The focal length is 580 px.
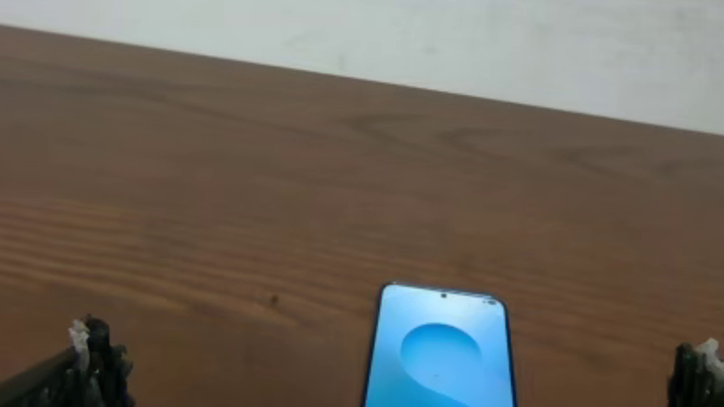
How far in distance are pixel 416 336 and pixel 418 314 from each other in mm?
15

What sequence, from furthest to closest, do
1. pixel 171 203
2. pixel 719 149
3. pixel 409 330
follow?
pixel 719 149, pixel 171 203, pixel 409 330

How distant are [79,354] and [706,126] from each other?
0.660m

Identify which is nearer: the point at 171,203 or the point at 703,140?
the point at 171,203

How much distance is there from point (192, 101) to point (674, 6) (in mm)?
462

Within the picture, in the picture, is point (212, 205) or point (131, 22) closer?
point (212, 205)

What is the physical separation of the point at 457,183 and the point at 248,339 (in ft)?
0.714

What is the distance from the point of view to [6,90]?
0.506m

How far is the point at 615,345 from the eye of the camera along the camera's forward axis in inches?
13.10

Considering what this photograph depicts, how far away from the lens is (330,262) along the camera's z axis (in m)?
0.369

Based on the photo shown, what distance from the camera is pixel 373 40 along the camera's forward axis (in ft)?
1.909

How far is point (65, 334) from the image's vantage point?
12.01 inches

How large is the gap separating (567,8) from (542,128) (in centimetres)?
11.8

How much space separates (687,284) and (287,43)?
0.424 meters

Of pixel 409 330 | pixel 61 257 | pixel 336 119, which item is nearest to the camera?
pixel 409 330

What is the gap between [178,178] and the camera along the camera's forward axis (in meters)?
0.428

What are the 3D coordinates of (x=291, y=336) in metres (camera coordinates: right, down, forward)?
(-0.037, 0.071, 0.318)

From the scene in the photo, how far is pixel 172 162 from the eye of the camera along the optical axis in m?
0.443

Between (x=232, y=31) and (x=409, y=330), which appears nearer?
(x=409, y=330)

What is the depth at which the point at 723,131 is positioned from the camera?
59.8 cm

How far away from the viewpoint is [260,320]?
1.065ft

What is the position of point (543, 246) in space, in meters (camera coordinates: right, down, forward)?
(0.128, 0.030, 0.404)

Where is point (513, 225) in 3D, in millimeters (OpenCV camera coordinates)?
(111, 16, 421)
